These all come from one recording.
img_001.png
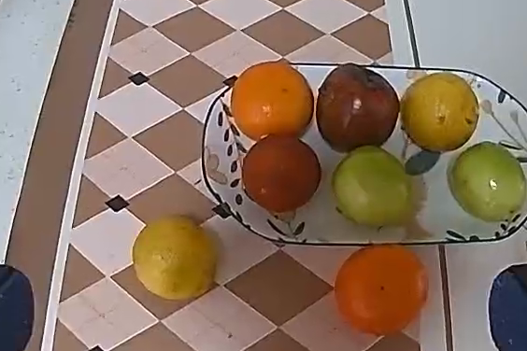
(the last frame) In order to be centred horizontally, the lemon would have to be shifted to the right.
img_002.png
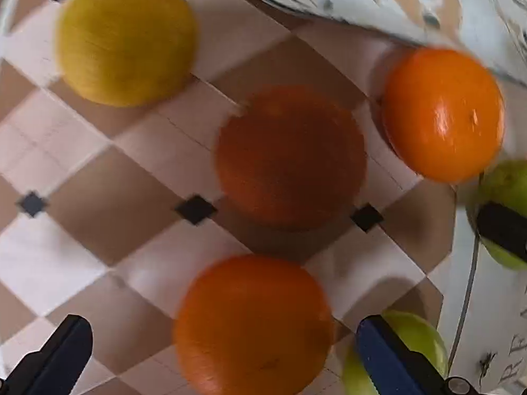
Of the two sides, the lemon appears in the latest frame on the left.
